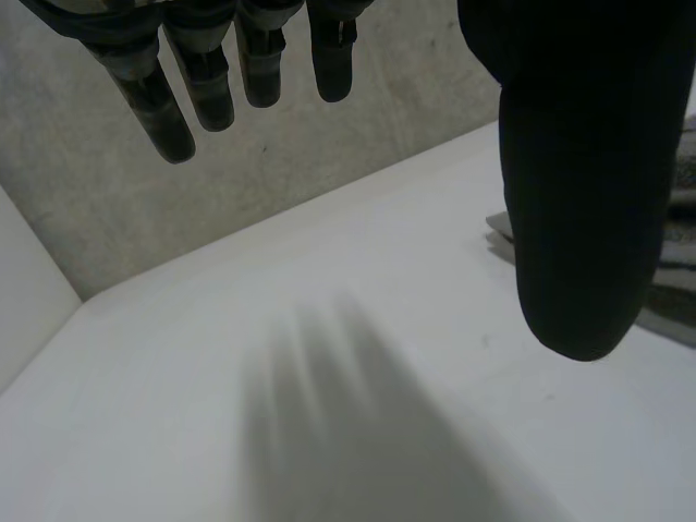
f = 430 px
What is the depth value of the spot at pixel [22, 198]?
61.5 centimeters.
Checking: how far is the spot at pixel [326, 490] from my camera right now?
17.3 centimeters.
Quick one: depth of the spot at pixel [305, 32]?
62.9 centimeters.
which one is more distant the spot at pixel [182, 90] or the spot at pixel [52, 401]
The spot at pixel [182, 90].
